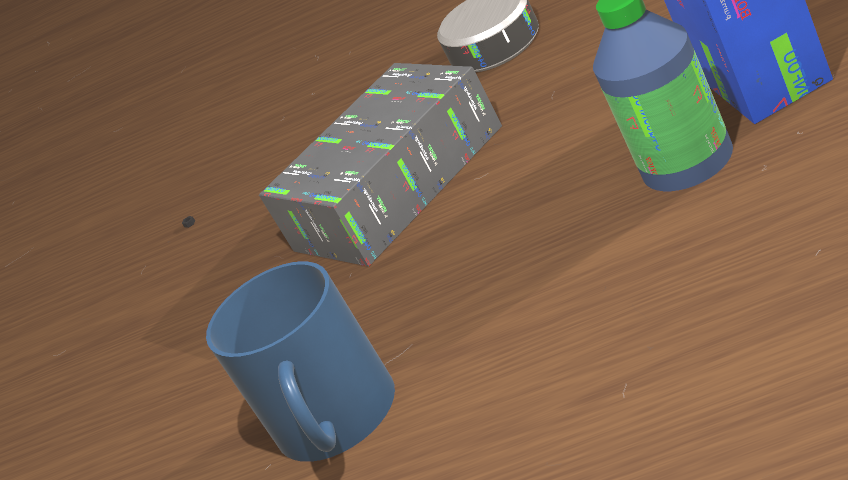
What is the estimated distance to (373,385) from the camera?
38.84 inches

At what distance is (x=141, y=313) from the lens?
1.25m

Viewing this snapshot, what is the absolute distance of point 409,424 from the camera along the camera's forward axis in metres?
0.98

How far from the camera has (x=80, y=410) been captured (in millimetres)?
1169

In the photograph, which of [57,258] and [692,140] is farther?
[57,258]

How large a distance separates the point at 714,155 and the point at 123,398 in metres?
0.47

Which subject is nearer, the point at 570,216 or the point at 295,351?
the point at 295,351

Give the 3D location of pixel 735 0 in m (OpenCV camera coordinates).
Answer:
(0.209, -0.160, 1.023)

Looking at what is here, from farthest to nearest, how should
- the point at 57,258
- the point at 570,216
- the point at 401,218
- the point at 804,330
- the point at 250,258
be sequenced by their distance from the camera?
the point at 57,258
the point at 250,258
the point at 401,218
the point at 570,216
the point at 804,330

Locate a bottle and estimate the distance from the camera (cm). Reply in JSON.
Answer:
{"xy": [659, 97], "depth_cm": 100.6}

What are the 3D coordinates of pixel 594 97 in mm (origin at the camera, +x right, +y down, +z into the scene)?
(134, -112, 1198)

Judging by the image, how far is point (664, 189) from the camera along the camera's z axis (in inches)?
41.50

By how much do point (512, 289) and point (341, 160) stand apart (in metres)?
0.20

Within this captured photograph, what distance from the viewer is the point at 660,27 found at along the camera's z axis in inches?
39.50

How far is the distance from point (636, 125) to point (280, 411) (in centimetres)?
30.4

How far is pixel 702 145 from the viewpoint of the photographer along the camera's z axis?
1031 mm

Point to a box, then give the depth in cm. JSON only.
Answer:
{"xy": [381, 162], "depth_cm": 114.3}

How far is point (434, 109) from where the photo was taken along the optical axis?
1173 mm

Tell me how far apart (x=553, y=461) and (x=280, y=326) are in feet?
0.76
